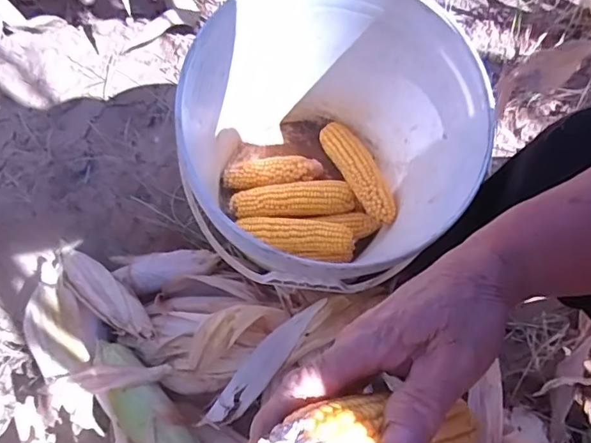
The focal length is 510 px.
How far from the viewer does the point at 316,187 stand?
78.8 centimetres

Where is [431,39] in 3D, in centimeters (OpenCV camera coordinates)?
(14.5, -19.3, 54.7)

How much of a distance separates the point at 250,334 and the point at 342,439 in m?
0.485

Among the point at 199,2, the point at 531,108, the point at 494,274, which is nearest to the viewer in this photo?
the point at 494,274

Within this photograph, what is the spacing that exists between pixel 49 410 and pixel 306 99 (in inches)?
23.19

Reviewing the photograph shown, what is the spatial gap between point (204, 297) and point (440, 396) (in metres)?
0.595

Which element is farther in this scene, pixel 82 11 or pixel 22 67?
pixel 82 11

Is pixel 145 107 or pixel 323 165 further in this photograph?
pixel 145 107

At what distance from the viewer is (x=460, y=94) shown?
0.542m

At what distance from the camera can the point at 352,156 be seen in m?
0.773

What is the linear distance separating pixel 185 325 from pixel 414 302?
0.513m

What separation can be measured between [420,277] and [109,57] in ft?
3.272

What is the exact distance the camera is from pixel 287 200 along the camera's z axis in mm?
783

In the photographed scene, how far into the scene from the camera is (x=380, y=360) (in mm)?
238

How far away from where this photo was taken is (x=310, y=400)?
0.226 m

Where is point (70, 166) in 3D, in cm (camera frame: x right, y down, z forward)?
(-40.7, -9.8, 92.8)

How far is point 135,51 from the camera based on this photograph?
3.582 feet

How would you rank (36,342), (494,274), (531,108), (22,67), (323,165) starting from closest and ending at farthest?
(494,274) < (36,342) < (323,165) < (531,108) < (22,67)

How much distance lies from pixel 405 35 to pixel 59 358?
596 millimetres

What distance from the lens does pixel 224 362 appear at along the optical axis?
657 mm

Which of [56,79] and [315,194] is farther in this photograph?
[56,79]

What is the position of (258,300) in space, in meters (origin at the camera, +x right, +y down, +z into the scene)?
(-0.055, 0.118, 0.757)

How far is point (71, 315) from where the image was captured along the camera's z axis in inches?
28.34
